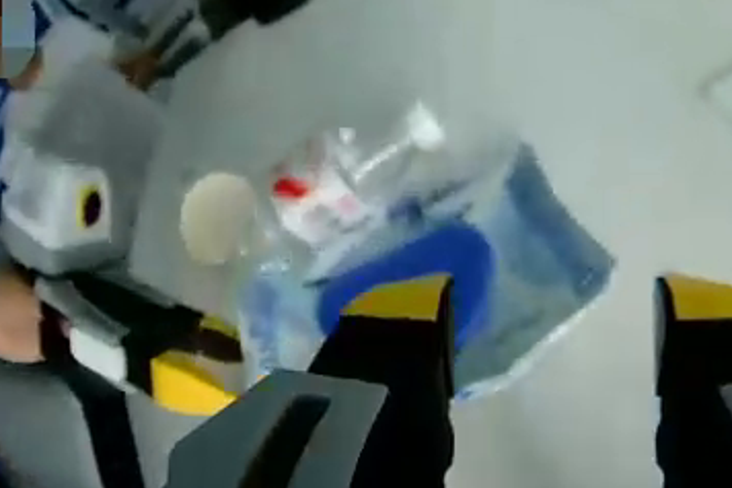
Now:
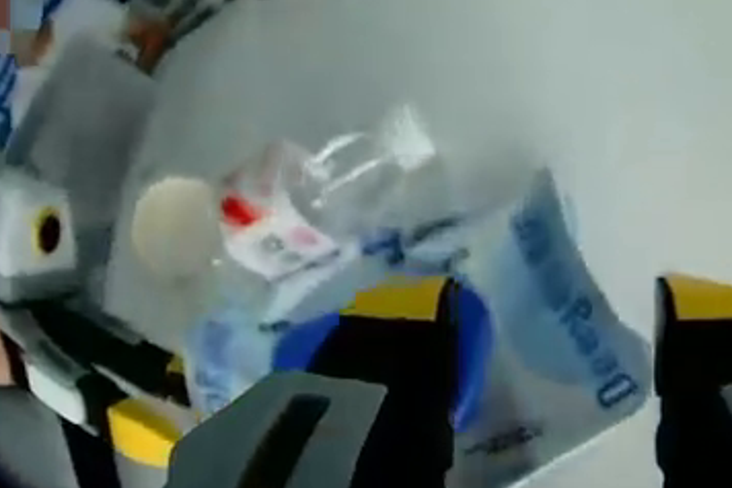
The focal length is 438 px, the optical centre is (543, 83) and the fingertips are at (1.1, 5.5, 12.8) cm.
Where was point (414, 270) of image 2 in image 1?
[431, 227]
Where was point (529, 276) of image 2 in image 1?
[519, 215]
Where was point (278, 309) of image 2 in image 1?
[319, 269]
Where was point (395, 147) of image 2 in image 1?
[412, 132]
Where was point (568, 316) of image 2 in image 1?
[549, 237]
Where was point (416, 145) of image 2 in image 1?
[428, 129]
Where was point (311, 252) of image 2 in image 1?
[349, 218]
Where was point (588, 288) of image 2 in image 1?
[562, 217]
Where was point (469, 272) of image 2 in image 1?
[474, 221]
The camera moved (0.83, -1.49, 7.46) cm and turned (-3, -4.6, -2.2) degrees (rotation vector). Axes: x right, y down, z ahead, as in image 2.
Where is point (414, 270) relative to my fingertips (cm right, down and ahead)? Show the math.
Match in image 1: (431, 227)
Lens distortion: too large to triangulate
Depth by eye ≈ 17.2 cm
Right of the camera ≈ -5.6 cm
Down from the camera ≈ 8.1 cm
From the fingertips = (right, down, depth) − fingertips = (-5.6, 8.1, 17.2) − (1.1, 5.5, 12.8) = (-6.7, 2.6, 4.4) cm
Is that point where the fingertips would close? no
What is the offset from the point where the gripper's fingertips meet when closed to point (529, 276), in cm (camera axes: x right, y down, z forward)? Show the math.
Match in image 1: (519, 215)
Lens distortion: too large to triangulate
Depth by eye ≈ 15.2 cm
Right of the camera ≈ -0.5 cm
Down from the camera ≈ 7.2 cm
From the fingertips = (right, down, depth) − fingertips = (-0.5, 7.2, 15.2) − (1.1, 5.5, 12.8) = (-1.6, 1.7, 2.4) cm
Is that point where the fingertips would close? no
